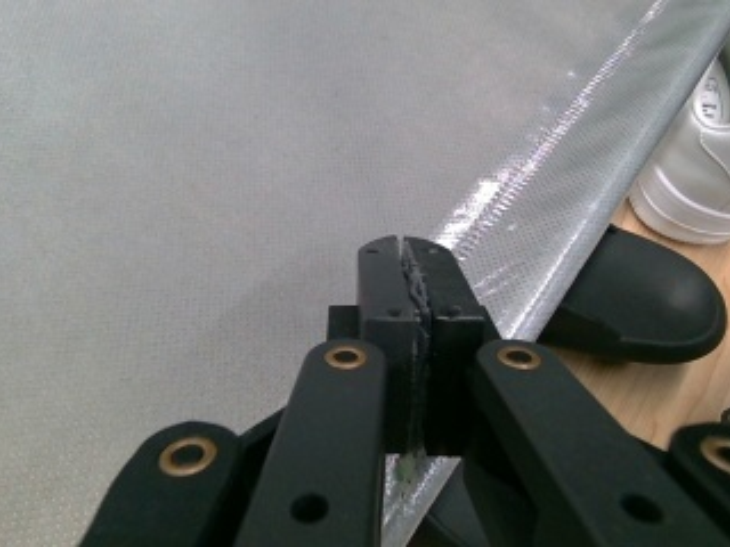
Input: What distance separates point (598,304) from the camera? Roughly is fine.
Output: 0.30 meters
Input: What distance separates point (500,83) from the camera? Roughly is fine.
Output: 0.18 meters
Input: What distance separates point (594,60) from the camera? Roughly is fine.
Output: 0.18 meters
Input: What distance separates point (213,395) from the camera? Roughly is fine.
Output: 0.11 meters
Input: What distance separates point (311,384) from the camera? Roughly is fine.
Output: 0.07 meters
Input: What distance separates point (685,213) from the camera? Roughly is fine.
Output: 0.35 meters
